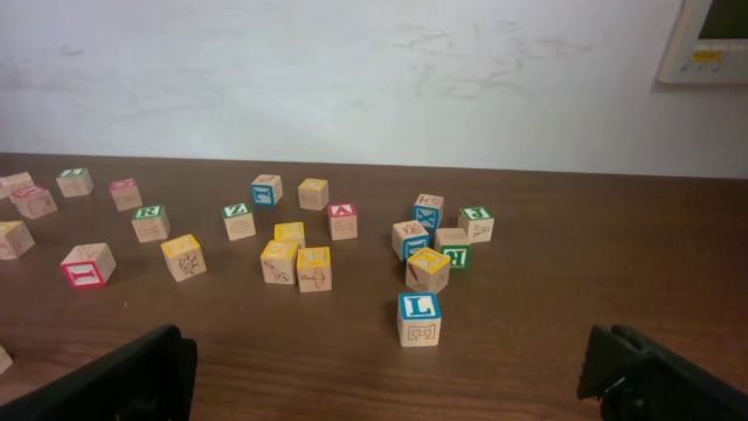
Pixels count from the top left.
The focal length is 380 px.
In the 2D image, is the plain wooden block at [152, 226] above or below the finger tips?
Above
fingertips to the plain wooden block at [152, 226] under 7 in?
No
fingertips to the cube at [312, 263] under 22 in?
Yes
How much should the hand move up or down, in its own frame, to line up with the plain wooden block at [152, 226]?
5.0 in down
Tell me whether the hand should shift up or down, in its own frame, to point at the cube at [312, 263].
Down
